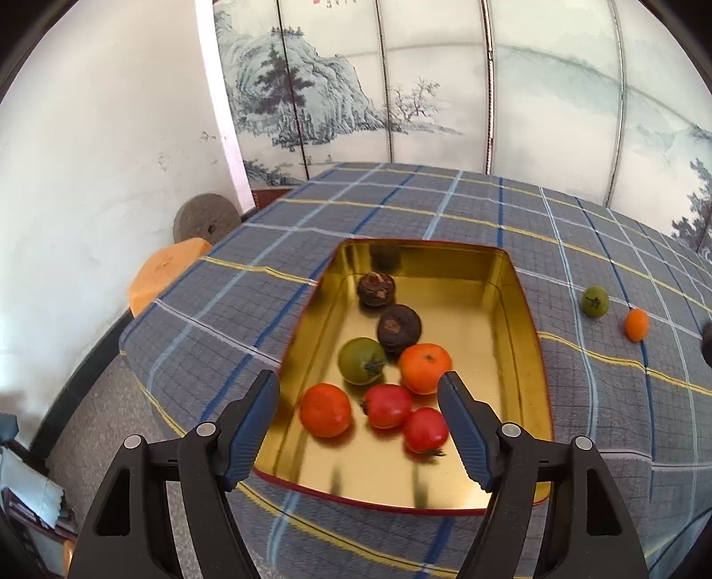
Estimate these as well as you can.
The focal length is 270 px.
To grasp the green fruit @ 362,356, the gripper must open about 1.3 inches.
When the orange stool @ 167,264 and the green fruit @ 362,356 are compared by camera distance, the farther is the orange stool.
